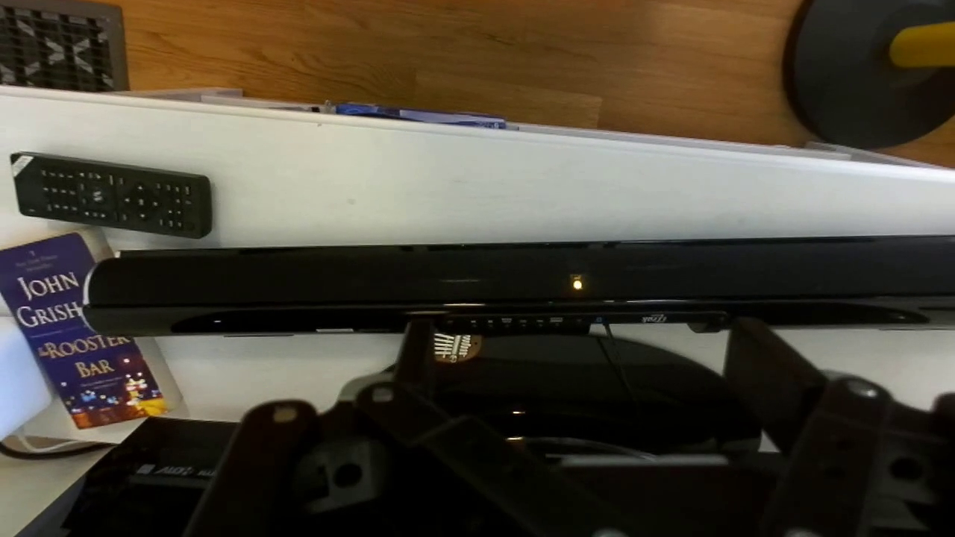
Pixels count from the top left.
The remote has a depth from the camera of 47.7 cm.
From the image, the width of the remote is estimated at 5.6 cm.
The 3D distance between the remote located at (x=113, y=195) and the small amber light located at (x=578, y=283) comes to 40.7 cm.
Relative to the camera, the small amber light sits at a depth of 43.0 cm.
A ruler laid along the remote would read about 16.7 cm.
